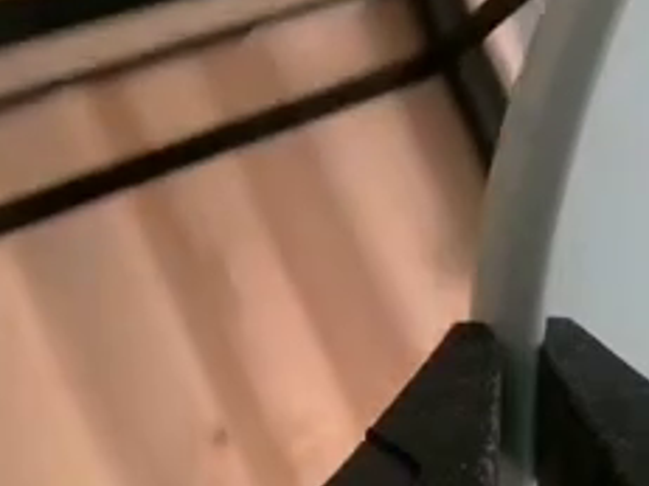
<question>Need the closer of the surface at 341,29 and the surface at 552,147 to the camera.</question>
<answer>surface at 552,147</answer>
<question>Which has the larger depth value, the surface at 226,442 or the surface at 611,26?</question>
<answer>surface at 226,442</answer>
<question>Depth reading at the surface at 130,389 in centimeters? Leave out the unit.</question>
<answer>33.6</answer>
